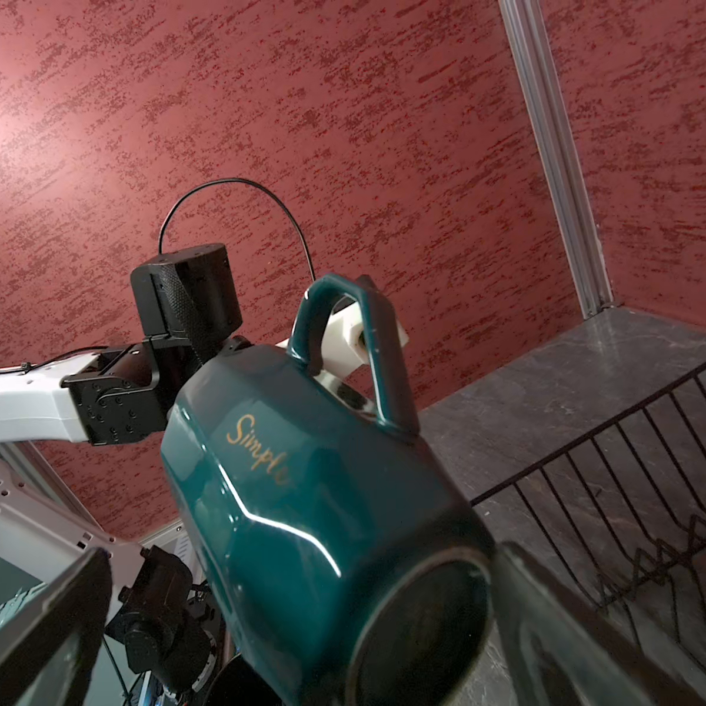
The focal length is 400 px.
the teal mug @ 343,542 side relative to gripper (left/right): right
